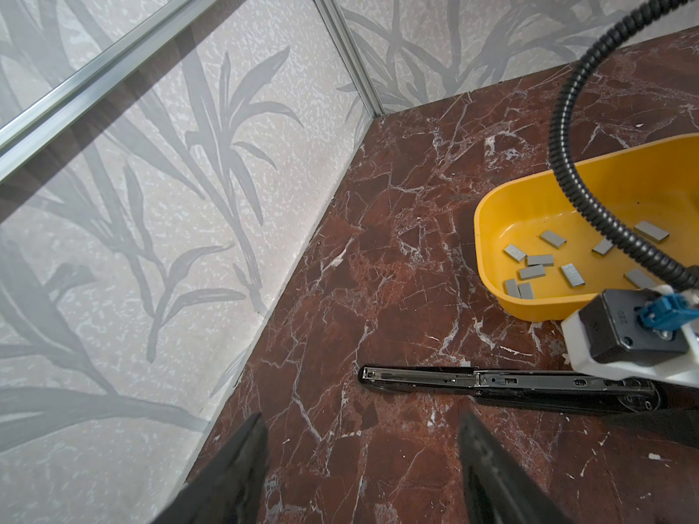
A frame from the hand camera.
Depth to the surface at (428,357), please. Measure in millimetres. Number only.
365

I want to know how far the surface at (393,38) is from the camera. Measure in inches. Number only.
27

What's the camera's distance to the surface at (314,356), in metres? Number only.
0.46

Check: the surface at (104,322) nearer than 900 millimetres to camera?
Yes

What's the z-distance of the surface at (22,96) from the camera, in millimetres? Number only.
351

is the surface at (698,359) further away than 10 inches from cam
No

